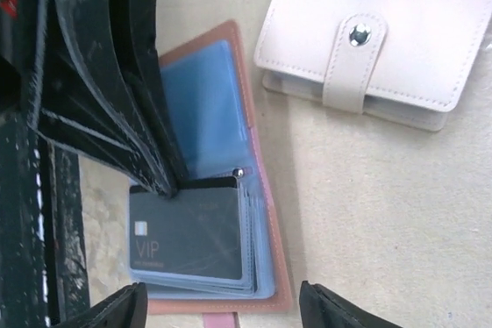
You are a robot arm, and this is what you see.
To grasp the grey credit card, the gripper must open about 2.0 inches.
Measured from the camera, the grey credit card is 8.6 inches away.
